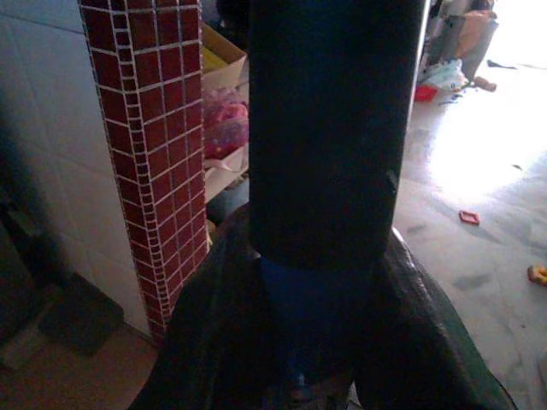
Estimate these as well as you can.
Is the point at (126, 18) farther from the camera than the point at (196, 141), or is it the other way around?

point at (196, 141)

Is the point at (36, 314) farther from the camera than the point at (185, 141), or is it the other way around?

point at (36, 314)

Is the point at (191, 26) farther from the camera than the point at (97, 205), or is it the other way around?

point at (97, 205)

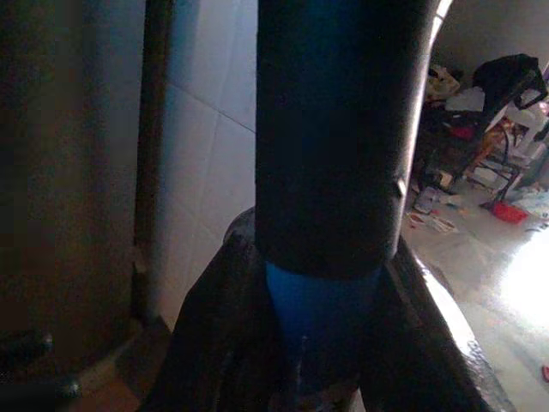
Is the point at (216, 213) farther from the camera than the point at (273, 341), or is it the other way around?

point at (216, 213)

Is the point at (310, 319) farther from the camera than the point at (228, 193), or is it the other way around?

point at (228, 193)

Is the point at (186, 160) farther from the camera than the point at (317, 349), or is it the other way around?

point at (186, 160)

